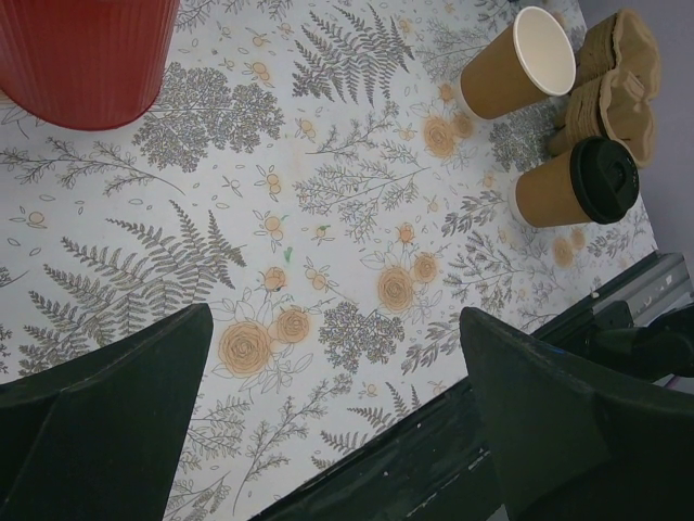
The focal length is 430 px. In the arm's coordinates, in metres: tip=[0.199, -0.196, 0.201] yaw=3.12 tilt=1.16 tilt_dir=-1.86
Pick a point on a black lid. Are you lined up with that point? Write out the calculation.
Black lid: pixel (603, 167)
Going straight down, the gripper lands at: (206, 334)
Error right in the picture ≈ 0.326 m
Error up in the picture ≈ 0.157 m
Picture right, in the arm's axes = (cos(yaw), sin(yaw)) = (cos(3.12), sin(3.12)) = (-1.000, 0.022)
Picture up, in the arm's axes = (-sin(yaw), cos(yaw)) = (-0.022, -1.000)
Move = error right · picture right + error up · picture up = 0.326 · (-1.000, 0.022) + 0.157 · (-0.022, -1.000) = (-0.329, -0.150) m
Target = tip + move = (0.199, -0.196) + (-0.329, -0.150) = (-0.130, -0.346) m
Length of the move = √((-0.329)² + (-0.150)²) = 0.362 m
Lined up (within 0.02 m)? 0.362 ≥ 0.02, so no
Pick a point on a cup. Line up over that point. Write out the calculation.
Cup: pixel (526, 65)
Going straight down, the gripper lands at: (206, 334)
Error right in the picture ≈ 0.239 m
Error up in the picture ≈ 0.239 m
Picture right, in the arm's axes = (cos(yaw), sin(yaw)) = (cos(3.12), sin(3.12)) = (-1.000, 0.022)
Picture up, in the arm's axes = (-sin(yaw), cos(yaw)) = (-0.022, -1.000)
Move = error right · picture right + error up · picture up = 0.239 · (-1.000, 0.022) + 0.239 · (-0.022, -1.000) = (-0.244, -0.234) m
Target = tip + move = (0.199, -0.196) + (-0.244, -0.234) = (-0.045, -0.430) m
Length of the move = √((-0.244)² + (-0.234)²) = 0.338 m
Lined up already (within 0.02 m)? 0.338 ≥ 0.02, so no
